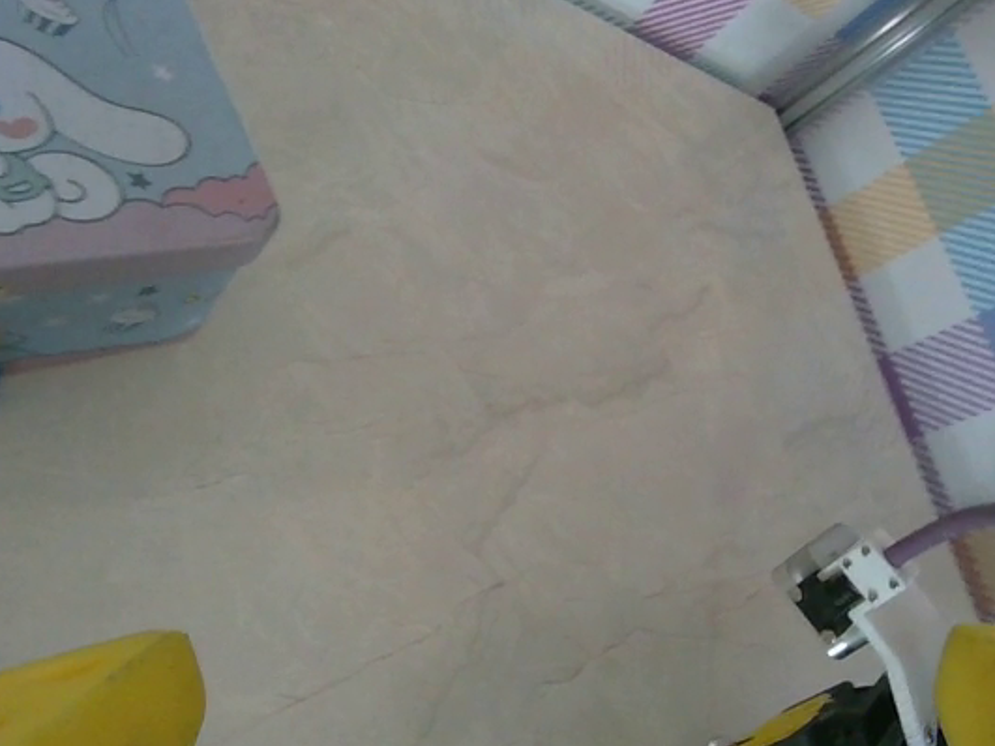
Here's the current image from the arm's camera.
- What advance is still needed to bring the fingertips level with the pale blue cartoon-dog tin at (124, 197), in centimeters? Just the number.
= 13.3
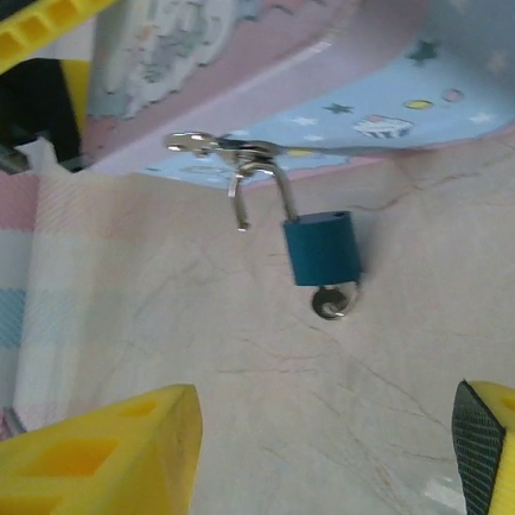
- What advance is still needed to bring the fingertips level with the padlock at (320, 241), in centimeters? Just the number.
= 7.3
